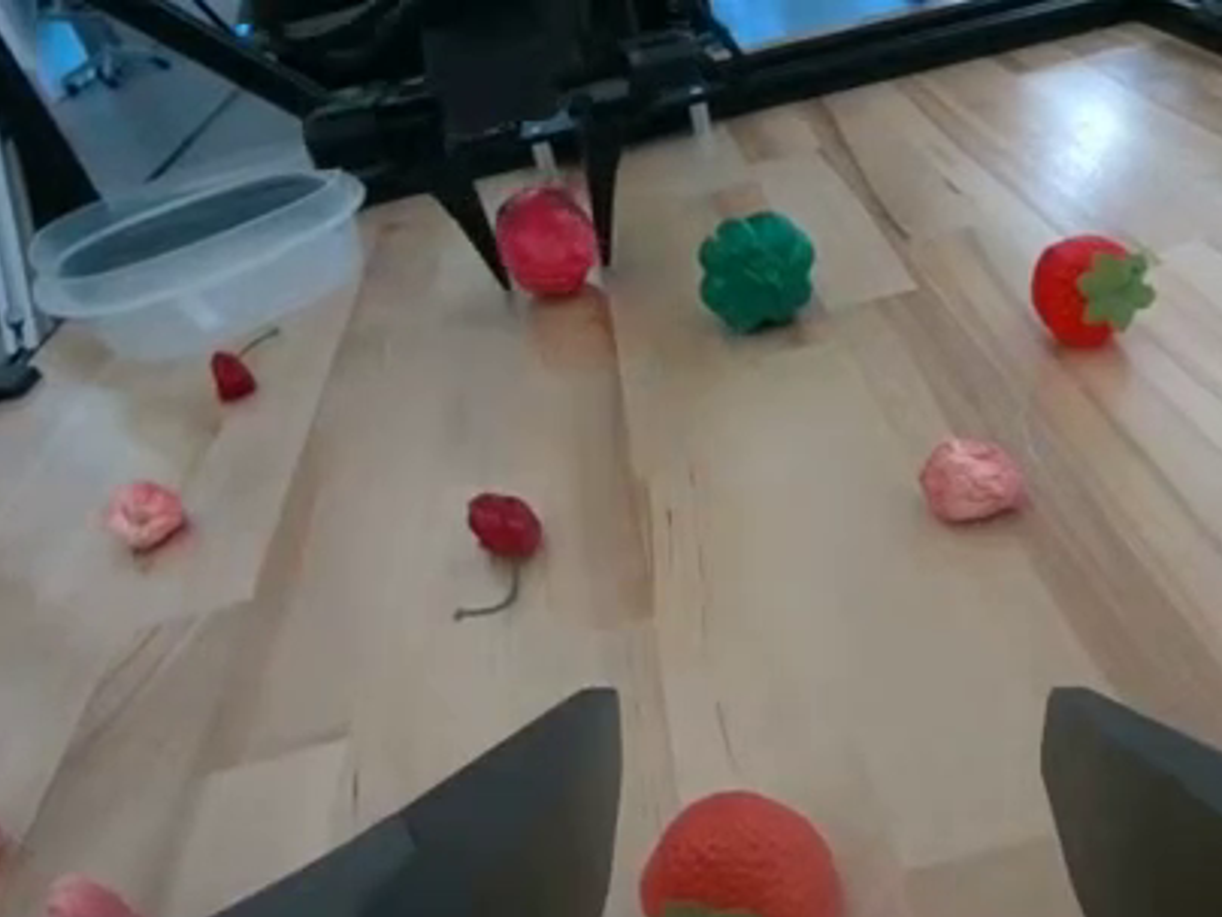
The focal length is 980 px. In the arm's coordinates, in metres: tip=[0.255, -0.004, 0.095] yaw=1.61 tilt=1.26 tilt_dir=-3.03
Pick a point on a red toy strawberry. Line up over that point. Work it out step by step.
Red toy strawberry: pixel (1087, 276)
Spot straight below the gripper: below the image
Offset right in the image ≈ 0.093 m
Offset up in the image ≈ 0.256 m
Image right, in the arm's axes = (cos(yaw), sin(yaw)) = (cos(1.61), sin(1.61)) = (-0.039, 0.999)
Image up, in the arm's axes = (-sin(yaw), cos(yaw)) = (-0.999, -0.039)
Move = offset right × image right + offset up × image up = 0.093 × (-0.039, 0.999) + 0.256 × (-0.999, -0.039) = (-0.259, 0.083) m
New position = tip + move = (0.255, -0.004) + (-0.259, 0.083) = (-0.004, 0.079) m
Length of the move = √((-0.259)² + 0.083²) = 0.272 m
Lined up already (within 0.02 m)? 0.272 ≥ 0.02, so no
